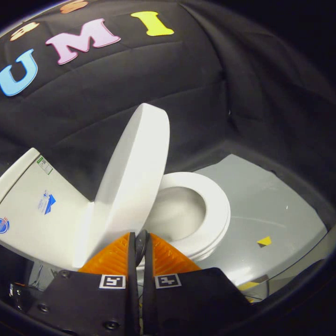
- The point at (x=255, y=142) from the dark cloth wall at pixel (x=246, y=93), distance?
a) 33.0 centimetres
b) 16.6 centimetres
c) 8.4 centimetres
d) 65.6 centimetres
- a)
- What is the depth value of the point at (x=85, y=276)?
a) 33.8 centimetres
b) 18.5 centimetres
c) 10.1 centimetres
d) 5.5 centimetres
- d)
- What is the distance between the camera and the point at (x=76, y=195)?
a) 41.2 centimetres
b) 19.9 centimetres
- a)
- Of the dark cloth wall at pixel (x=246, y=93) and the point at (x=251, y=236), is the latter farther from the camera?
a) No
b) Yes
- a)
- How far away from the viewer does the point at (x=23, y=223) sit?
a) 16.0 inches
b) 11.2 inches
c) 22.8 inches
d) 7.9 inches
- d)
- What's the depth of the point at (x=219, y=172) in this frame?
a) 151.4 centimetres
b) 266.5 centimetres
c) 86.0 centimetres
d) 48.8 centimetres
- c)
